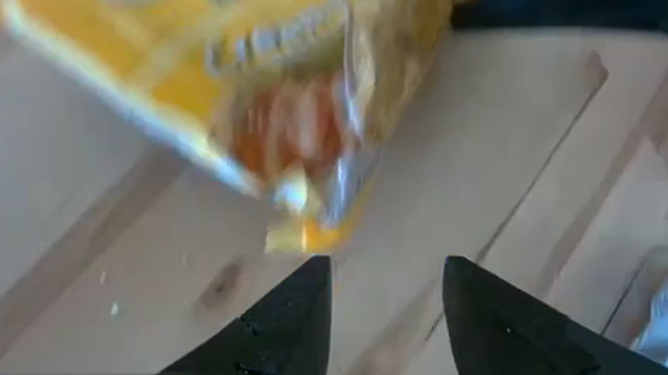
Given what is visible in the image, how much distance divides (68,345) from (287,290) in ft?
0.324

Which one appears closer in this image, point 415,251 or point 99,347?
point 99,347

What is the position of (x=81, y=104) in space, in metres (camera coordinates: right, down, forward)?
(-0.075, -0.025, 0.147)

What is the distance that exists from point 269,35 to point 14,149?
80 millimetres

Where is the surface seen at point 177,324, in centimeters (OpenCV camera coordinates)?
(-5.1, 4.5, 16.1)

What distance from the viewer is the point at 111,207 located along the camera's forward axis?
0.495 ft

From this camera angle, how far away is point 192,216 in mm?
161

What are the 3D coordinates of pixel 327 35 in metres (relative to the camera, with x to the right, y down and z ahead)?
(-0.002, -0.044, 0.140)

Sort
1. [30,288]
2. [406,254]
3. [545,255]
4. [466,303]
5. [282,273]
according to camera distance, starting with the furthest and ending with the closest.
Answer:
[545,255] → [406,254] → [282,273] → [30,288] → [466,303]

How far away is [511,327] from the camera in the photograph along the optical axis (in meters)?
0.071

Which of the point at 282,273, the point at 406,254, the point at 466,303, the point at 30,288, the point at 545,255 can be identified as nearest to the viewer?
the point at 466,303

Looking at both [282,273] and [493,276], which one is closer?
[493,276]

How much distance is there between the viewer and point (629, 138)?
0.254 m

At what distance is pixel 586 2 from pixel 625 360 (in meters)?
0.141

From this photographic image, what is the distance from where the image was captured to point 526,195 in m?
0.224

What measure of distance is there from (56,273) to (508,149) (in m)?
0.182

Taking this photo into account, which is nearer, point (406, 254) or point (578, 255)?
point (406, 254)

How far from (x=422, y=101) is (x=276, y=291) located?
5.20 inches

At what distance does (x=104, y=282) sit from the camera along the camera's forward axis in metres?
0.151

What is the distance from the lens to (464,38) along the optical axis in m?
0.205

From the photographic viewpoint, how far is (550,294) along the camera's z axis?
0.233m

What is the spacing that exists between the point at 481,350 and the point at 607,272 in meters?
0.207

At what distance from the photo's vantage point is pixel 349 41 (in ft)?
0.462
